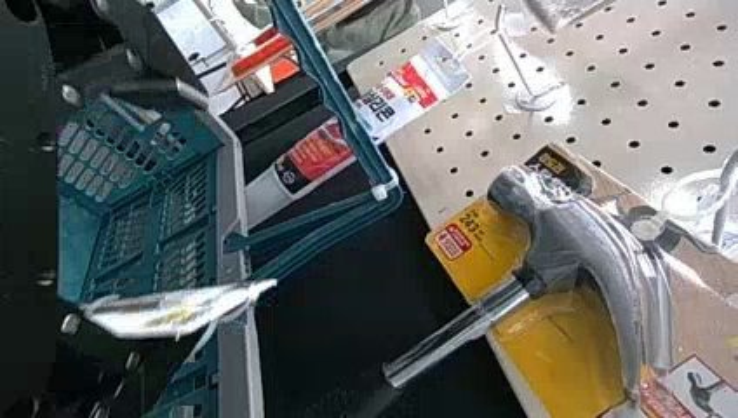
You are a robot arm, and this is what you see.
Is the point at column 190, row 267 more in the foreground than the point at column 439, row 147? Yes
What depth does the camera see the point at column 697, row 258 at? [m] Reply in plain English. The camera is separated from the point at column 697, row 258 by 0.148 m.
The point at column 665, row 82 is it farther from camera than the point at column 641, row 366? Yes
How far do you reckon the point at column 665, row 82 is from the point at column 439, row 147? [m] Reply in plain English. The estimated distance from the point at column 439, row 147 to the point at column 665, row 82 is 0.177 m.
Find the depth of the point at column 512, row 258. [m] Reply in plain English. The point at column 512, row 258 is at a depth of 0.193 m.
